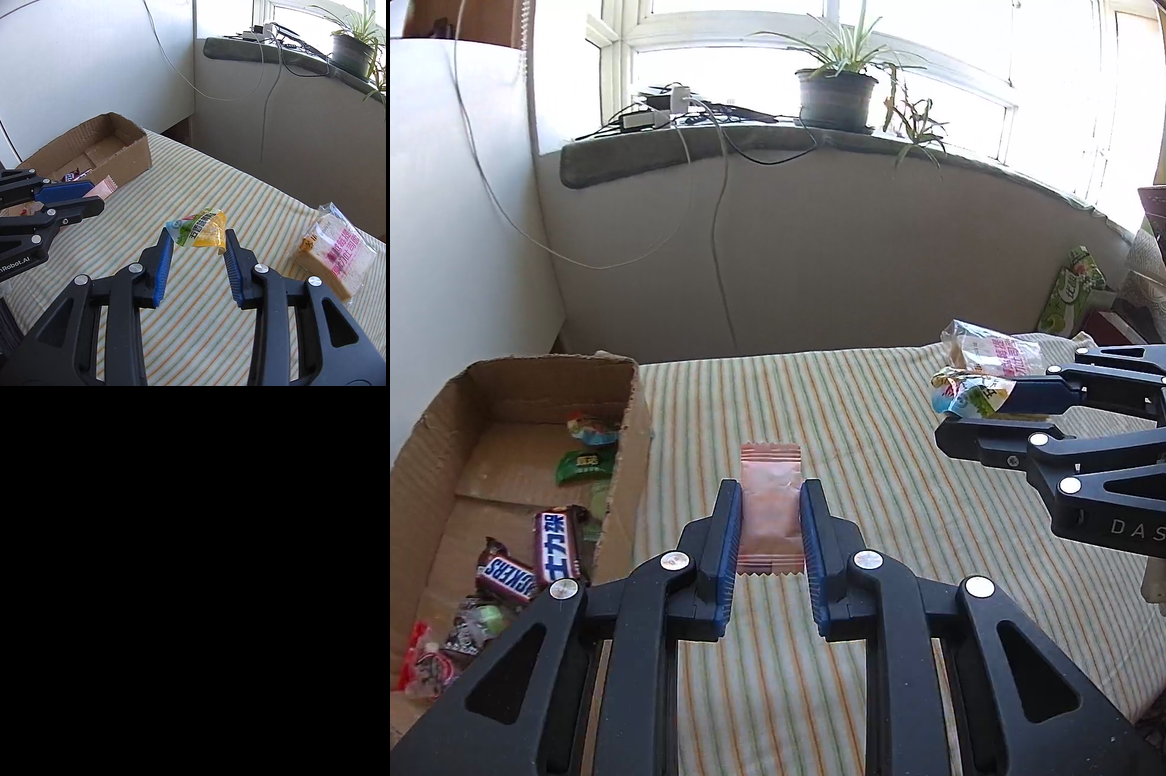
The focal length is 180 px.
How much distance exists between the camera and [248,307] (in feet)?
0.220

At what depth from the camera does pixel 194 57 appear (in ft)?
1.715

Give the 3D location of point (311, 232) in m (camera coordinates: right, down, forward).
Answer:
(0.135, 0.047, 0.174)

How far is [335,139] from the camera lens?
1.292ft

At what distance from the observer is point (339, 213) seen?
178 mm

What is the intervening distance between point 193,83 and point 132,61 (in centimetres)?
28.7

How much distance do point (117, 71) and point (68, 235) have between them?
0.394 meters

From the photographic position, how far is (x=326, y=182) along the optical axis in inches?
19.32

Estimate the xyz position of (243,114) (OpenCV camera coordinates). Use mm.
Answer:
(169, -262, 558)

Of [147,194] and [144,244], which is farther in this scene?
[147,194]

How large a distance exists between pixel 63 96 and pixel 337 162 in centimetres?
75.5

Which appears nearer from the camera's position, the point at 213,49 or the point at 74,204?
the point at 74,204

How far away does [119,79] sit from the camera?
0.378m

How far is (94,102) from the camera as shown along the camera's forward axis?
359 mm

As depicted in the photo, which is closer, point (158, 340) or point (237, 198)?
point (158, 340)

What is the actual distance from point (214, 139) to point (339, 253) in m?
0.643

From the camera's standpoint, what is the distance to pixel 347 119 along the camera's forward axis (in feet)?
1.111

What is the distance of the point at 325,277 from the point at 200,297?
5.76 inches

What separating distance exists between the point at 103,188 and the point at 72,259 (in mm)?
130

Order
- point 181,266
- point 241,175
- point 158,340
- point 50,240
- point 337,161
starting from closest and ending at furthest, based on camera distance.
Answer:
1. point 50,240
2. point 158,340
3. point 181,266
4. point 241,175
5. point 337,161

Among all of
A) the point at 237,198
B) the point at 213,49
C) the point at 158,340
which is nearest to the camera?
the point at 158,340

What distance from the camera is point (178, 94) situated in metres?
0.578

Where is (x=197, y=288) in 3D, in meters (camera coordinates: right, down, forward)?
(0.005, 0.105, 0.182)
